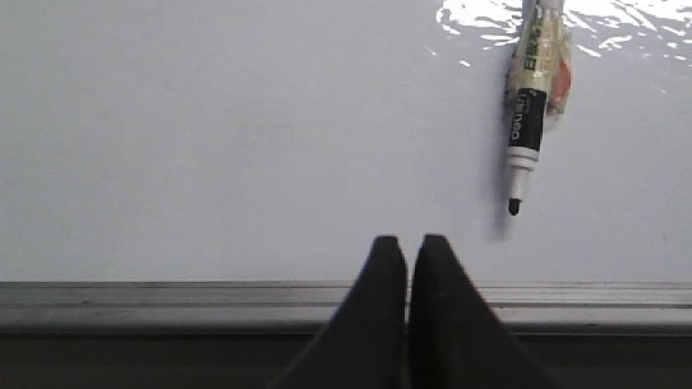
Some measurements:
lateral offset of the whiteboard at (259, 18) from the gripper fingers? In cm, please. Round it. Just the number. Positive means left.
+7
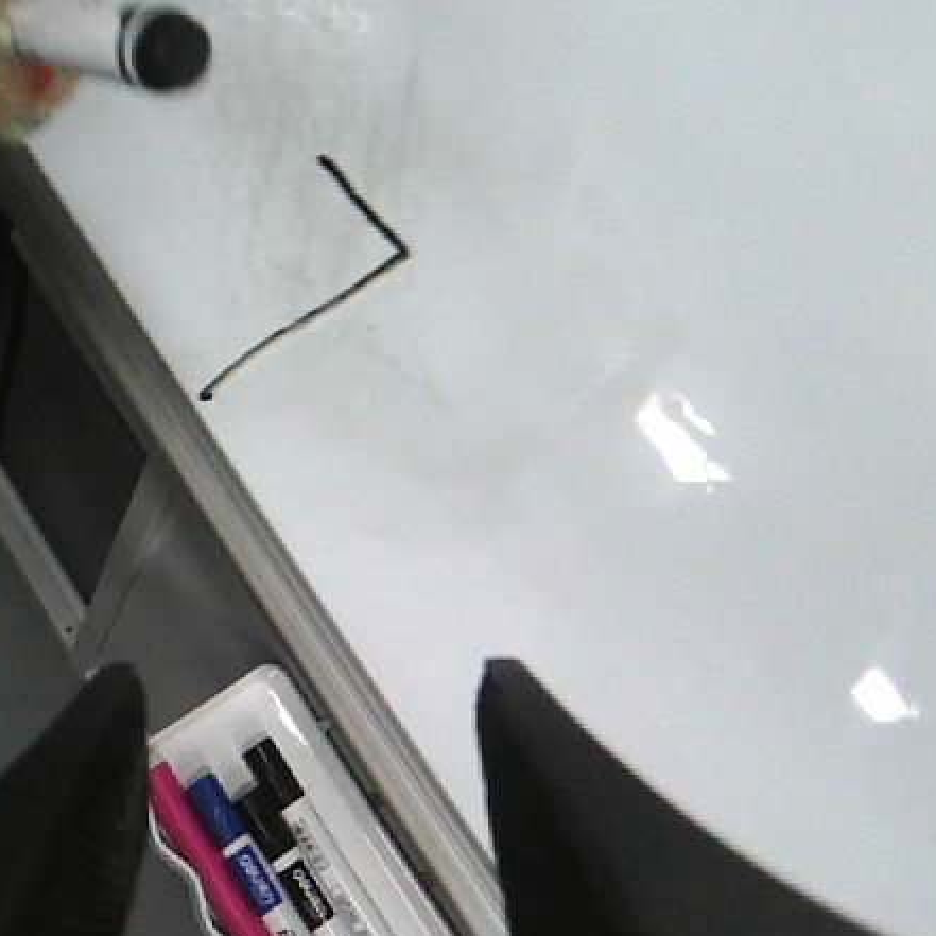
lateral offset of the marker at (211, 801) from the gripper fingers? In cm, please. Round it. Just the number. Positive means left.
+5
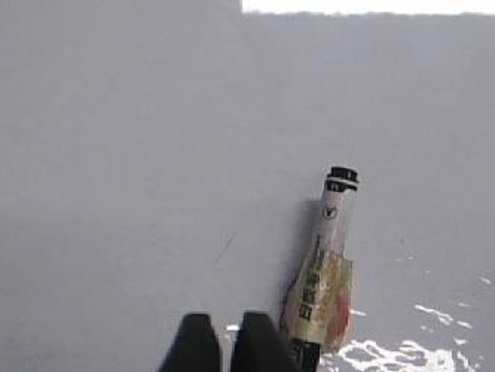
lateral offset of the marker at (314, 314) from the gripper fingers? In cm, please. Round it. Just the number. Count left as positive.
-4
